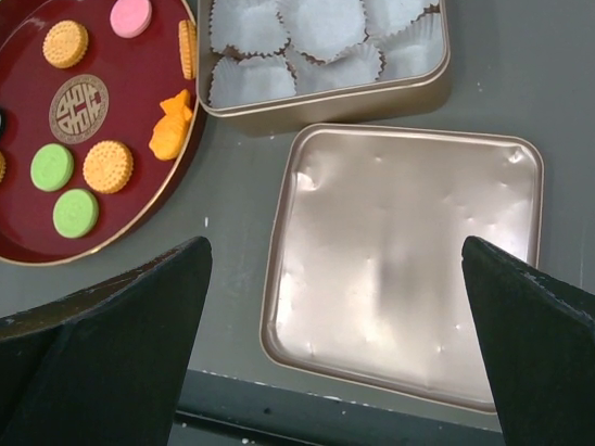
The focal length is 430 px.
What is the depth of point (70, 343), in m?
0.072
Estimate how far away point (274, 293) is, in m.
0.329
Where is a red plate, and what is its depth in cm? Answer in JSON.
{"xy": [109, 96], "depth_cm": 40.1}
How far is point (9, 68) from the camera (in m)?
0.442
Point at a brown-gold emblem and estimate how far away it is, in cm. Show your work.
Location: (79, 103)
Edges: (62, 141), (95, 76)
Size in the image = sqrt((95 - 62)^2 + (141 - 76)^2) = 73 px
True size ≈ 7.0 cm
Depth = focal length * true size / size in the image = 430 * 7.0 / 73 = 41.2 cm
